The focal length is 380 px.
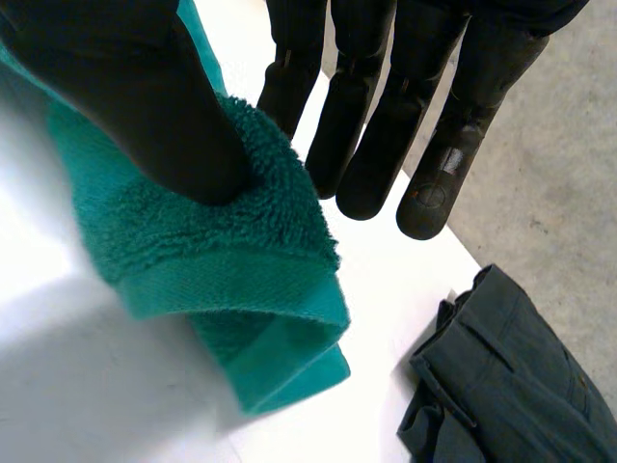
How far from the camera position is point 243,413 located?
0.19 meters

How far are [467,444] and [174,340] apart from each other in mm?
197

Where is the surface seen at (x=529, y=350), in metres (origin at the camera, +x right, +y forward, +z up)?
(0.180, 0.302, -0.098)

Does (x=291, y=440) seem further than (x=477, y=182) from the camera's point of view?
No

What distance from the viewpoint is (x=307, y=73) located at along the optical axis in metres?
0.14

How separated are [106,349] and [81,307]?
23 millimetres

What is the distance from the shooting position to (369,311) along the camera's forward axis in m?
0.33

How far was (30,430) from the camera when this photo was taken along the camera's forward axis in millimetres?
137

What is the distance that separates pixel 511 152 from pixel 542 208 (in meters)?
0.10

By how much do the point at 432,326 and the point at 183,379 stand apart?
272 mm

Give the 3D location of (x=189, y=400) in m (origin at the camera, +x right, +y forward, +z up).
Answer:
(-0.056, 0.181, -0.083)

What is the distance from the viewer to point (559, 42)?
513 mm

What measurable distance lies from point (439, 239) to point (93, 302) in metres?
0.49

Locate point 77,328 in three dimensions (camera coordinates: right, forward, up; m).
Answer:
(-0.101, 0.167, -0.045)

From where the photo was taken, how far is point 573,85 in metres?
0.52

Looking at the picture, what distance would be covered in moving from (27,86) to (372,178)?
0.739ft

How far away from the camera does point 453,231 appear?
0.64m

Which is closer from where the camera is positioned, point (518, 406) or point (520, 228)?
point (518, 406)

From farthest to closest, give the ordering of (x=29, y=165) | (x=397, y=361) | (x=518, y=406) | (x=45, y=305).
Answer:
1. (x=397, y=361)
2. (x=518, y=406)
3. (x=29, y=165)
4. (x=45, y=305)

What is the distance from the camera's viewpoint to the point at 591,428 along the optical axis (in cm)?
26.4

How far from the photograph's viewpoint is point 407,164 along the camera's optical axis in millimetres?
654

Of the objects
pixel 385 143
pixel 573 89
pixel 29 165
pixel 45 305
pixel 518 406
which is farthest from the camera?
pixel 573 89

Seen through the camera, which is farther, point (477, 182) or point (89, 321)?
point (477, 182)
